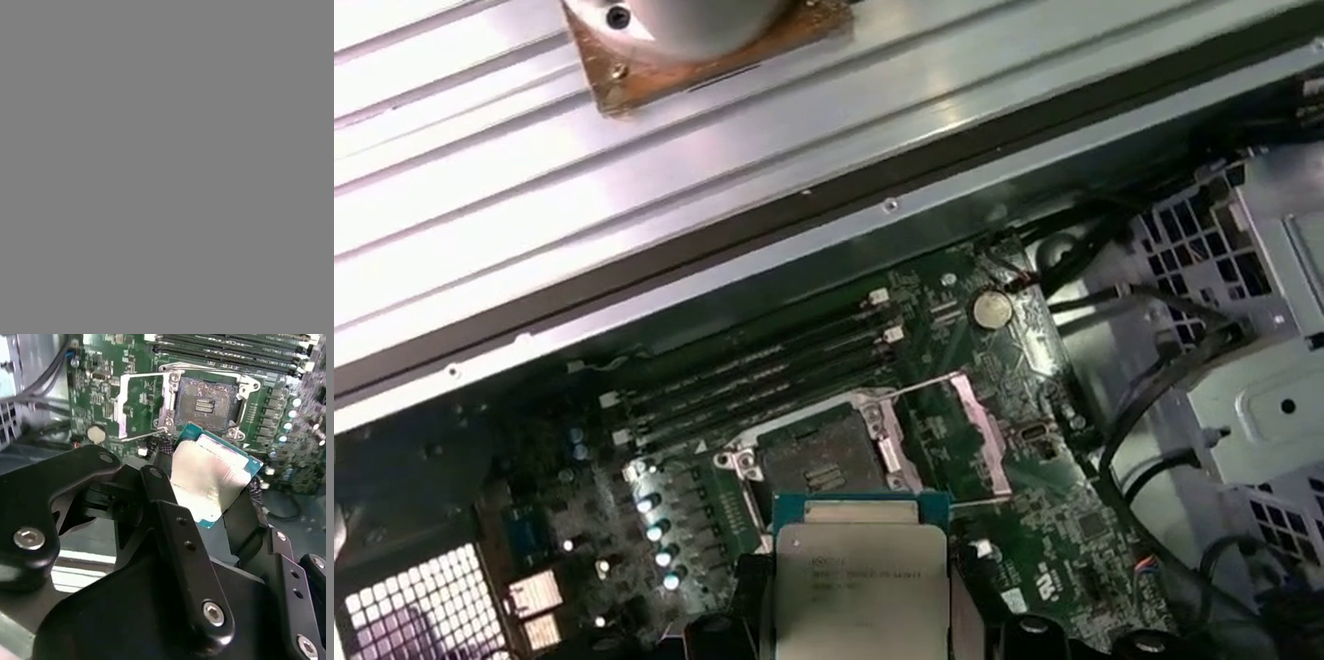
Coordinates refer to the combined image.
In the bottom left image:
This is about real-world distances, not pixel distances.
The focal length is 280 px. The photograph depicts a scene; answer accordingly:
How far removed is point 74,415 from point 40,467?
0.249 m

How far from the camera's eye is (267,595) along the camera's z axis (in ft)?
0.277

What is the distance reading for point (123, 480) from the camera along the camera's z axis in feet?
0.350

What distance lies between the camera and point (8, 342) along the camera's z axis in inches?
7.95

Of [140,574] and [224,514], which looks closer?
[140,574]

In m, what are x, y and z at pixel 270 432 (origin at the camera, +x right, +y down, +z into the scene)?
(0.119, -0.072, 0.302)

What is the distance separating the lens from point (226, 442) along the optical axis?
0.138m

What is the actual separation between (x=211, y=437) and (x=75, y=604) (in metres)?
0.102

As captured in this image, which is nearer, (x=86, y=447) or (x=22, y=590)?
(x=22, y=590)

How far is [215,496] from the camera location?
6.01 inches

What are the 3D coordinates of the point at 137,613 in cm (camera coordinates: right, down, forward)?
(-0.6, 2.6, 6.2)

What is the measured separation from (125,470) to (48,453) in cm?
27.5

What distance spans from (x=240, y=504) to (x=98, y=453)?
8.0 cm

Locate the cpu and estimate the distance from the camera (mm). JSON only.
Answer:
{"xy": [205, 480], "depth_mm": 147}

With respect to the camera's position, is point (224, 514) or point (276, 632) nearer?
point (276, 632)

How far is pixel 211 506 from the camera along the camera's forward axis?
0.157m

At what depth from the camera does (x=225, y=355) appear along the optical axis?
0.262m

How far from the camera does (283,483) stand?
0.339m
